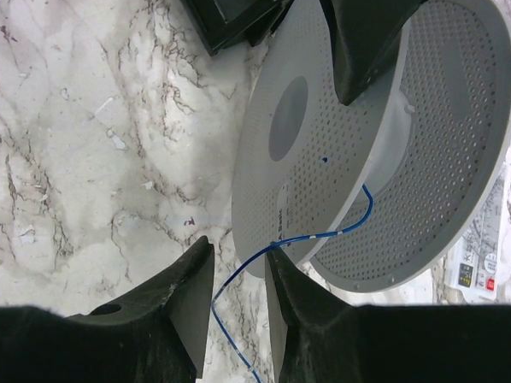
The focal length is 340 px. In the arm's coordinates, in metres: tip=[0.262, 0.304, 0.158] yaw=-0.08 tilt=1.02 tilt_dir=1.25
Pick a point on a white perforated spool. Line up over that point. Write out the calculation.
White perforated spool: at (461, 90)
Going straight down, the gripper lands at: (182, 244)
Error right in the picture ≈ 0.101 m
Error up in the picture ≈ 0.072 m
Picture right, in the arm's axes = (cos(yaw), sin(yaw)) = (cos(-0.08), sin(-0.08)) = (0.997, -0.080)
Picture up, in the arm's axes = (-sin(yaw), cos(yaw)) = (0.080, 0.997)
Move = error right · picture right + error up · picture up = 0.101 · (0.997, -0.080) + 0.072 · (0.080, 0.997) = (0.106, 0.064) m
Target = tip + move = (0.262, 0.304) + (0.106, 0.064) = (0.368, 0.368) m
Distance to move = √(0.106² + 0.064²) = 0.124 m
Lined up already (within 0.02 m)? 0.124 ≥ 0.02, so no
